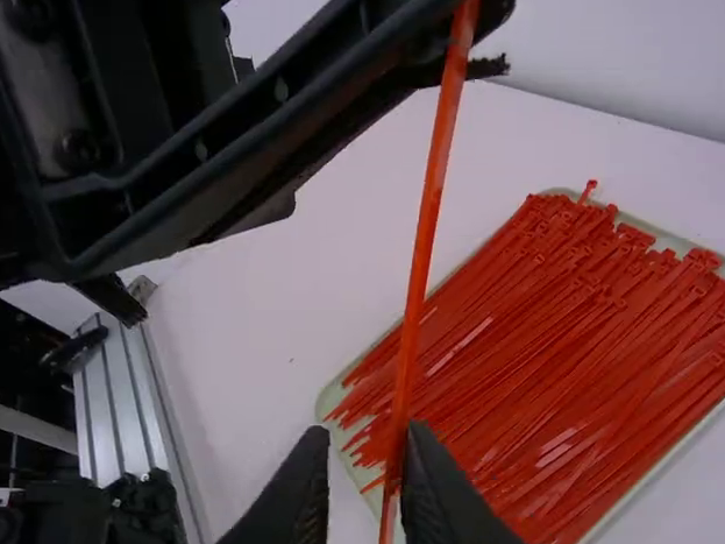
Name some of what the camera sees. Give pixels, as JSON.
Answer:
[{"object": "tie", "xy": [429, 228]}]

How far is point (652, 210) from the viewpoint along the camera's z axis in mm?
457

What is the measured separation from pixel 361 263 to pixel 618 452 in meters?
0.356

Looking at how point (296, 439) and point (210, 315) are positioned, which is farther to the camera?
point (210, 315)

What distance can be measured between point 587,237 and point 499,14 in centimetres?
44.7

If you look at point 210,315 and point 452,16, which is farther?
point 210,315

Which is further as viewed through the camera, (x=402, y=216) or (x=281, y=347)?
(x=402, y=216)

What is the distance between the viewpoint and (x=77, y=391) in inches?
25.81

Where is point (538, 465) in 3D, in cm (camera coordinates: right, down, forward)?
(14.1, 15.5, 36.0)

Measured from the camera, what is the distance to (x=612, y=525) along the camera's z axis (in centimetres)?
32.3

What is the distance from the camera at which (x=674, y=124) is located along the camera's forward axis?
52.1cm

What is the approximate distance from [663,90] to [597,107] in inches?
3.80

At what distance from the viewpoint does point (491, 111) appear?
2.177 ft

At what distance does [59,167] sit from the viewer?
6.8 centimetres

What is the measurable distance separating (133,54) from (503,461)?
389 millimetres

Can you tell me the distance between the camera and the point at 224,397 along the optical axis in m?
0.570

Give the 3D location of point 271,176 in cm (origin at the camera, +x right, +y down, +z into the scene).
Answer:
(-1.5, -1.6, 7.7)

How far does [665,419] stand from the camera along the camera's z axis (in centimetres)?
33.8
